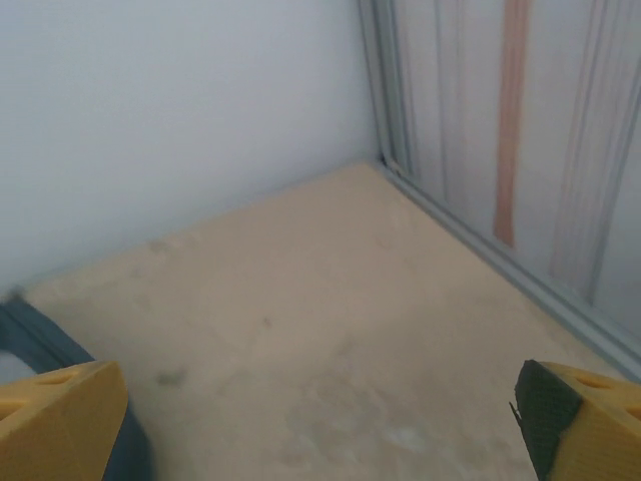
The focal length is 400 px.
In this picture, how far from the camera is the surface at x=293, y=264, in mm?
Its depth is about 453 mm.
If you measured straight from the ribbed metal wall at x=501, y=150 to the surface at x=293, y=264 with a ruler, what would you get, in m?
Close to 0.254 m.
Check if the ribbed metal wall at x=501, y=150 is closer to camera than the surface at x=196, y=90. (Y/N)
Y
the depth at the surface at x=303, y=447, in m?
The surface at x=303, y=447 sits about 0.281 m away.
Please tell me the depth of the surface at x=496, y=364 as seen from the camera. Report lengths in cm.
Somewhere near 29.9 cm.
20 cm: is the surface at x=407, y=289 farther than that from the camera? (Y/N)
Y
